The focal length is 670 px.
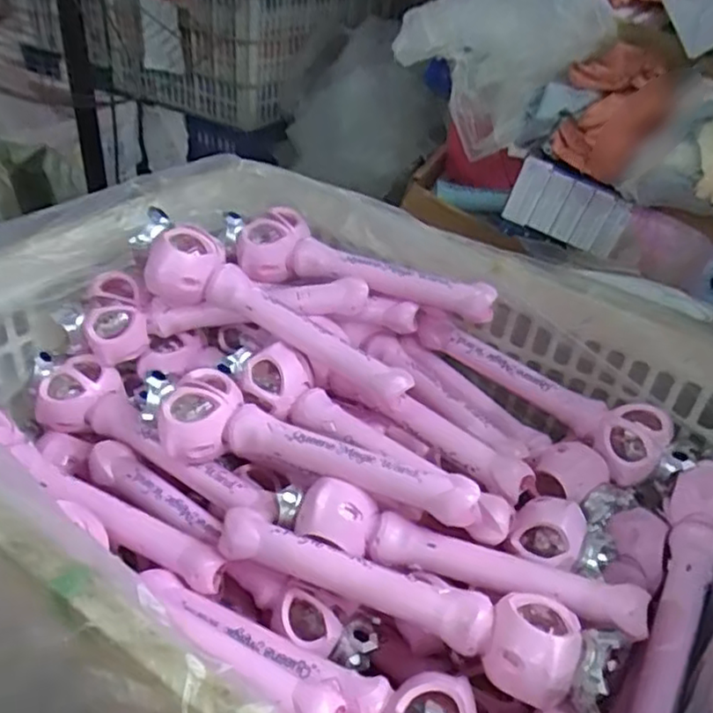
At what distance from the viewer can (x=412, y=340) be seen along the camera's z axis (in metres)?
0.920

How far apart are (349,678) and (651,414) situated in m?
0.439

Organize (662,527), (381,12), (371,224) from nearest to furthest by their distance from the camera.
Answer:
(662,527), (371,224), (381,12)

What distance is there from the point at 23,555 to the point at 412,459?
393 millimetres

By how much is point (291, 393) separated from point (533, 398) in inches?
11.97

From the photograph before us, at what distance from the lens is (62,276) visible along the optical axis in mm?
746

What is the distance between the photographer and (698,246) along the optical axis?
839 millimetres

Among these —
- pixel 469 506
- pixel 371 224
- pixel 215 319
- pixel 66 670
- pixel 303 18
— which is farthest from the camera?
pixel 303 18

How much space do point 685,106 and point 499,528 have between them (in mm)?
478

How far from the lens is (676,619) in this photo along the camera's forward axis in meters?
0.635

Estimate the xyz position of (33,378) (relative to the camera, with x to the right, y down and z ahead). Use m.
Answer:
(-0.384, 0.026, 0.791)

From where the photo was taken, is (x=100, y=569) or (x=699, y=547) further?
(x=699, y=547)

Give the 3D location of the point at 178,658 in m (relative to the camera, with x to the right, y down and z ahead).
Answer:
(-0.104, 0.176, 0.389)

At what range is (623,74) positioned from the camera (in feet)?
2.579

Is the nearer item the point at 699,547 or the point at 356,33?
the point at 699,547

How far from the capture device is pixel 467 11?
0.765 meters

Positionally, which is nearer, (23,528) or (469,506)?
(23,528)

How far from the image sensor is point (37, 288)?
719mm

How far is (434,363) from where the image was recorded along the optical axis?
35.00 inches

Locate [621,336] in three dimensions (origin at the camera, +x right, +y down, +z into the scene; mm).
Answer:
(311, -23, 785)

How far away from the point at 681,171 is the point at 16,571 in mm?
727

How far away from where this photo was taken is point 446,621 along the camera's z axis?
583mm

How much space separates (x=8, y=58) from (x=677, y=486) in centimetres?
240.4
